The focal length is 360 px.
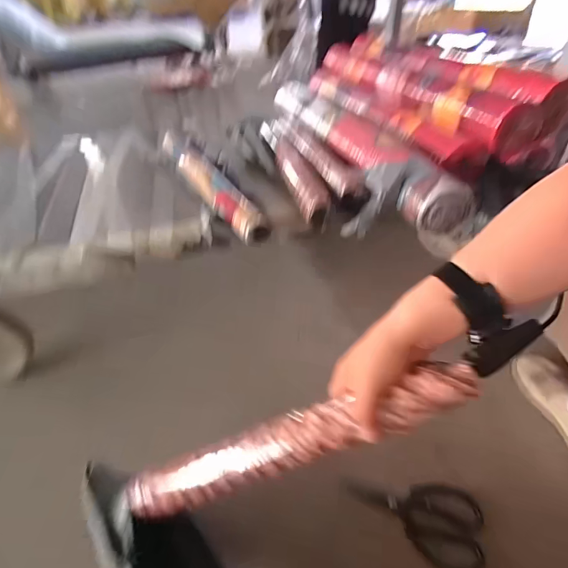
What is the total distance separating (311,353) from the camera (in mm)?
997

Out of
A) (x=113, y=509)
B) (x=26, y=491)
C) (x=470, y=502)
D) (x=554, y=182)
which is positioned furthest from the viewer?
(x=26, y=491)

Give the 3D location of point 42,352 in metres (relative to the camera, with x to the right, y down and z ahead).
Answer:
(-0.593, 0.167, 0.886)

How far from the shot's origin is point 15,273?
578 mm

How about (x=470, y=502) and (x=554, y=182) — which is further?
(x=470, y=502)

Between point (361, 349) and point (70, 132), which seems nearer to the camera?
point (361, 349)

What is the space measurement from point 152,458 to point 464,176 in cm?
94.2

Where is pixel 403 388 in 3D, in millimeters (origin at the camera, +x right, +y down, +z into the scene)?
(115, 101, 348)

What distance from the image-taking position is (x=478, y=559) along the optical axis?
506 millimetres

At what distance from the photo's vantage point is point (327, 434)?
1.216 ft

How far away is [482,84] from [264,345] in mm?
798

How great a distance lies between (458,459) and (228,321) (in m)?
0.631

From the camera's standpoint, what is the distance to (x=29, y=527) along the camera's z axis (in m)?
0.744

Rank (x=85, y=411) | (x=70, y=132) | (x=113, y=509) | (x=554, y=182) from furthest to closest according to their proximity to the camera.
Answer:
(x=70, y=132) → (x=85, y=411) → (x=113, y=509) → (x=554, y=182)

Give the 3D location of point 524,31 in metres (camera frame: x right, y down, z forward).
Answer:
(1.188, -1.247, 1.786)

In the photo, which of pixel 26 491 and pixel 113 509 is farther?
pixel 26 491

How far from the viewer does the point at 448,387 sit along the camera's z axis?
0.327 metres

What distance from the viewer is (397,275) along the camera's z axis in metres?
0.911

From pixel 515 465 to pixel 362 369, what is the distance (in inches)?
17.57

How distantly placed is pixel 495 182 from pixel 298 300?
530 millimetres

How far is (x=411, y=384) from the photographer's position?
346 millimetres

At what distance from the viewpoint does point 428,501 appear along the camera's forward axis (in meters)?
0.558

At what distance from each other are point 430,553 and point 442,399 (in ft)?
1.129
